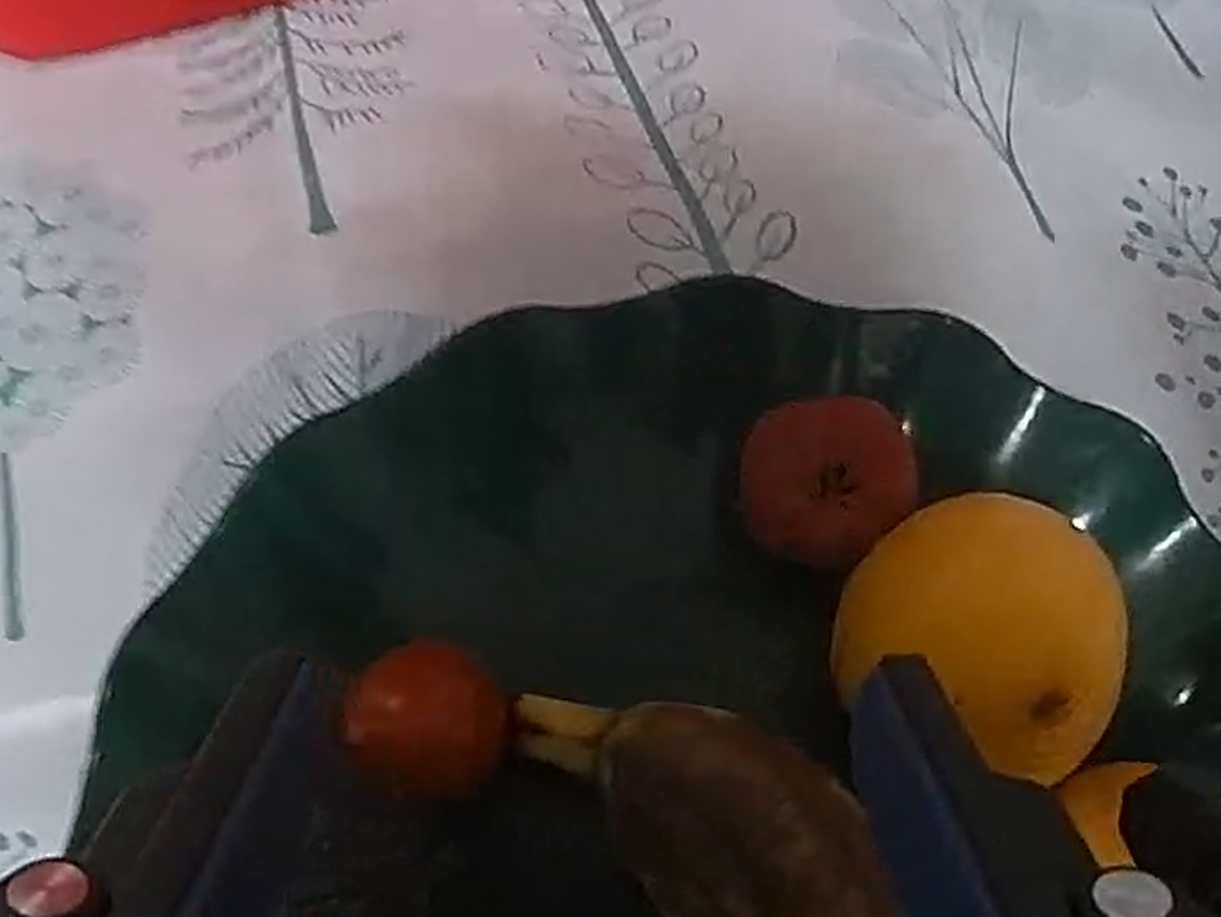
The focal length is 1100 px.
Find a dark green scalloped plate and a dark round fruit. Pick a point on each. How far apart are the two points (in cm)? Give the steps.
Dark green scalloped plate: at (527, 500), depth ≈ 21.0 cm
Dark round fruit: at (826, 468), depth ≈ 19.7 cm
Gap in the image plane ≈ 5.5 cm
Depth gap = 21.0 - 19.7 = 1.3 cm
Distance = sqrt(gap in the image plane^2 + depth gap^2) = sqrt(5.5^2 + 1.3^2) = 5.7 cm
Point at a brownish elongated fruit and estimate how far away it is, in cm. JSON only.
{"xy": [736, 831], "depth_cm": 15.0}
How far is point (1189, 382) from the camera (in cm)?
24.8
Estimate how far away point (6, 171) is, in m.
0.26
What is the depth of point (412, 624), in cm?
20.0
